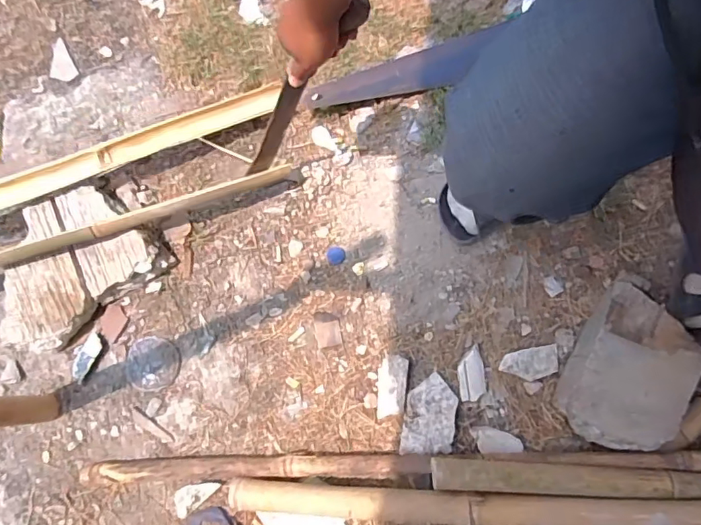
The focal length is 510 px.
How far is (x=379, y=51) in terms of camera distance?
954 millimetres

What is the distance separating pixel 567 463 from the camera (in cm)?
72.5

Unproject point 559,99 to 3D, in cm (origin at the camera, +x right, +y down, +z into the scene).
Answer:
(16.1, -12.5, 39.9)

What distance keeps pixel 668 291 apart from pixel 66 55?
3.820 feet

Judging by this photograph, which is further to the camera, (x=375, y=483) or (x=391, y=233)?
(x=391, y=233)

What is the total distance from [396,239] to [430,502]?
0.417 meters

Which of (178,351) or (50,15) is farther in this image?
(50,15)

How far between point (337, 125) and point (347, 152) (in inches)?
2.26

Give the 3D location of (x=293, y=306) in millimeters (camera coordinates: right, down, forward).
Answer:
(-98, 76, 872)

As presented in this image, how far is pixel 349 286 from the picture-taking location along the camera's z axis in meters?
0.868

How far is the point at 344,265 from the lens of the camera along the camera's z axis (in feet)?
2.882

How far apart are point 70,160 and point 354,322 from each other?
1.794ft

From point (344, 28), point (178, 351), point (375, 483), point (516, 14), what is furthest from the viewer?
point (516, 14)

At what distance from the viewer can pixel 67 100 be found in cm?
96.9

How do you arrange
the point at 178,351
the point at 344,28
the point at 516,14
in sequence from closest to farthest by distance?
the point at 344,28 → the point at 178,351 → the point at 516,14

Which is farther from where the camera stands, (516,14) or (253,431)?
(516,14)

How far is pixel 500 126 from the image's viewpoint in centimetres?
42.7

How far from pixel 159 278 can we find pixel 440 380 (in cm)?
50.9

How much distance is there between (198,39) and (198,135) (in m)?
0.218

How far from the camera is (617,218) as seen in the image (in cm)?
85.8

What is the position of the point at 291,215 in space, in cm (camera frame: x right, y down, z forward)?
(-10.5, -8.2, 90.9)

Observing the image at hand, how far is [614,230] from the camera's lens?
33.61 inches

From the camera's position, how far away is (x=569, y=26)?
38.4 cm
